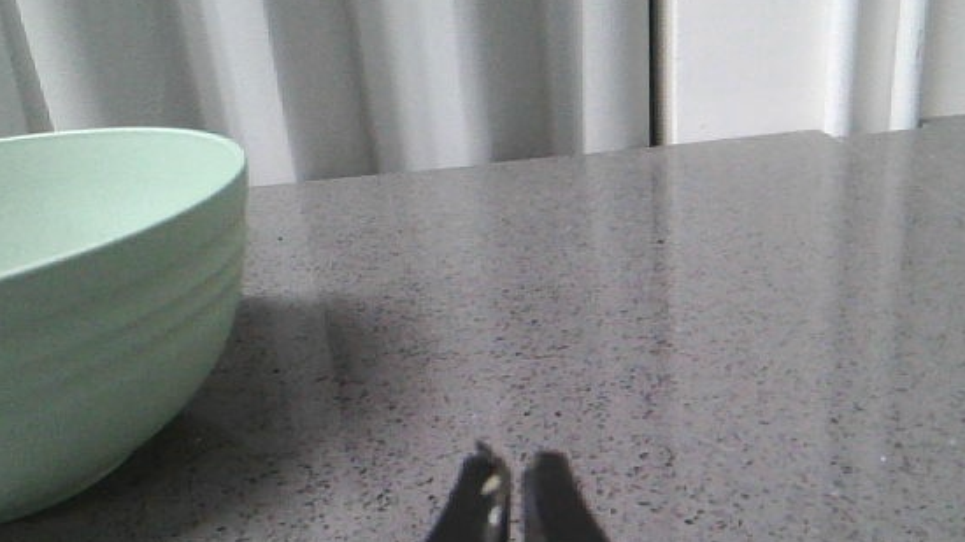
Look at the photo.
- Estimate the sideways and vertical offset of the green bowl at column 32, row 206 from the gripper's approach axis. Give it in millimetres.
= 200 left / 30 down
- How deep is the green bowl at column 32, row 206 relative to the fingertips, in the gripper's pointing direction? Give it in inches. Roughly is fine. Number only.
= 10
